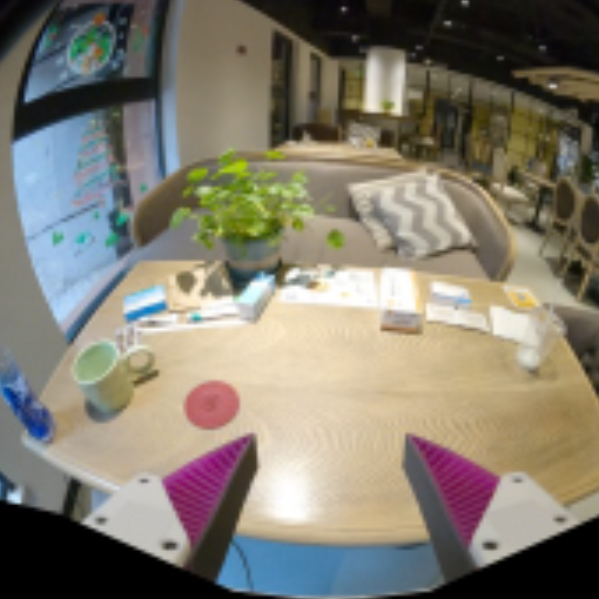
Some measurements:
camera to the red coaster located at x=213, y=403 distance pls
449 millimeters
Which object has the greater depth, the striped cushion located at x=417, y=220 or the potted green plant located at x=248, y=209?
the striped cushion
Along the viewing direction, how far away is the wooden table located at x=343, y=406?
440 millimeters
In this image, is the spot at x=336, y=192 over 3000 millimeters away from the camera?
no
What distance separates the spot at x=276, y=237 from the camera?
669 millimeters
